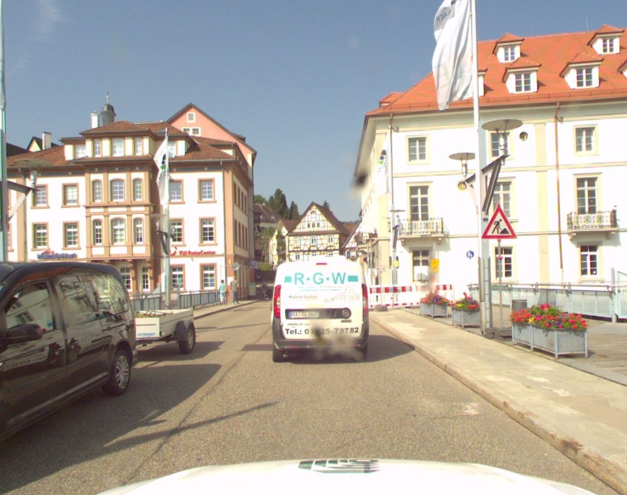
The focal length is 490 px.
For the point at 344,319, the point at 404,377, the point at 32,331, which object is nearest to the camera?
the point at 32,331

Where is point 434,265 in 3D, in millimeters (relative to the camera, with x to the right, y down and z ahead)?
(5791, 875, 22980)

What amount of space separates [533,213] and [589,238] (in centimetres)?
318

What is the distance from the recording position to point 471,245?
88.0 ft

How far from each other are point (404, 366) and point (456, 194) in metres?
20.8

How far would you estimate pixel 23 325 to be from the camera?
4.67m

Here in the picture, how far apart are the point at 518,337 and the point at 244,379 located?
5.34 meters

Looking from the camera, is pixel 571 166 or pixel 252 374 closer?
pixel 252 374

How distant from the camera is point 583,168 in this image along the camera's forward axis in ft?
85.2

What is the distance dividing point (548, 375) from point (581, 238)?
22388 millimetres

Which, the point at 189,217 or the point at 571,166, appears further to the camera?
the point at 189,217

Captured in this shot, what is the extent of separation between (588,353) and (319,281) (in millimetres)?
4746

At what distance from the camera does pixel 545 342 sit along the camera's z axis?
8.12m

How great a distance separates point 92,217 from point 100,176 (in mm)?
3077

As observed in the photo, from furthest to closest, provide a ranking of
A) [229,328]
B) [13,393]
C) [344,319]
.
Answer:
[229,328]
[344,319]
[13,393]

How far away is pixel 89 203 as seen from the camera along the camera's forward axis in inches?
1467

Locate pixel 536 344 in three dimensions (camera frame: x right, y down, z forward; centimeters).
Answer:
(395, 170, 840)

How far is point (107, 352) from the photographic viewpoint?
6.19 m

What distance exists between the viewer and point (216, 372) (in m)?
7.99

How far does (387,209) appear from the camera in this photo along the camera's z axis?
1092 inches

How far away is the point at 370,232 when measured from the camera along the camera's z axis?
113 feet

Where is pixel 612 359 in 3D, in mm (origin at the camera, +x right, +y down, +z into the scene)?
(4702, 1745, 7402)

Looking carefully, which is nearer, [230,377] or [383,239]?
[230,377]
